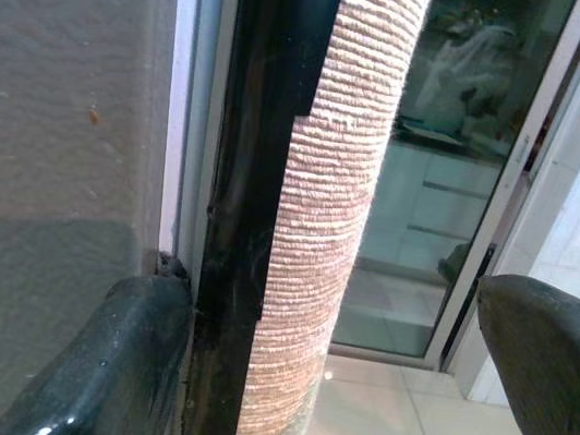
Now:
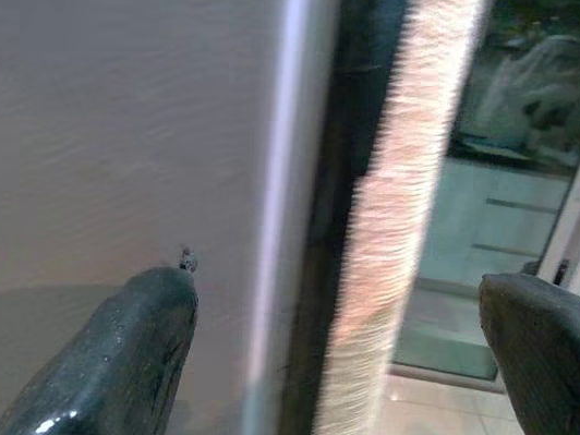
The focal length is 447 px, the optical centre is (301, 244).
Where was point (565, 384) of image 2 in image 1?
on the gripper
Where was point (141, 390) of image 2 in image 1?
on the gripper
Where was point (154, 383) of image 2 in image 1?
on the gripper
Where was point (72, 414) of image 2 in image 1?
on the gripper
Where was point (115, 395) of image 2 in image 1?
on the gripper
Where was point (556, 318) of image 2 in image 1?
on the gripper
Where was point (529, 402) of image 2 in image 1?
on the gripper
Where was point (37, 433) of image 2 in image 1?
on the gripper
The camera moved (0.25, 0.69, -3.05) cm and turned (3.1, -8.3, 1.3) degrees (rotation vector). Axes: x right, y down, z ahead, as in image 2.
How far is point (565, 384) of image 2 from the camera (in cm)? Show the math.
Match in image 1: it moves with the camera, so can't triangulate
Estimated depth ≈ 7.0 cm
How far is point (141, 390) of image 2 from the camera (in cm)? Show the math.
Match in image 1: it moves with the camera, so can't triangulate
Estimated depth ≈ 6.8 cm
